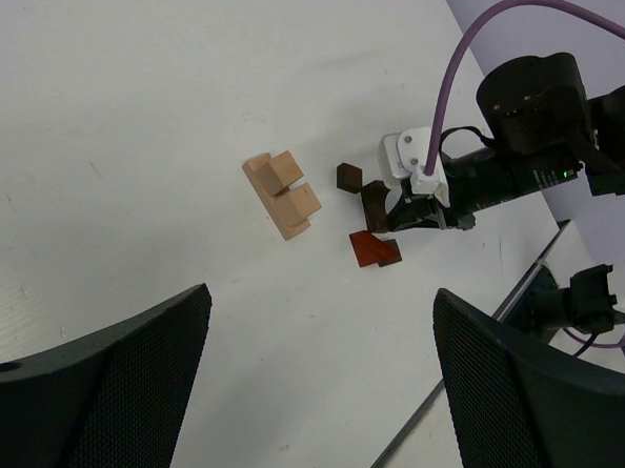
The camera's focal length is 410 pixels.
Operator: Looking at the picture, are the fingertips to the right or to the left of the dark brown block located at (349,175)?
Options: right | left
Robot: left
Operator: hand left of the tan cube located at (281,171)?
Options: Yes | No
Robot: No
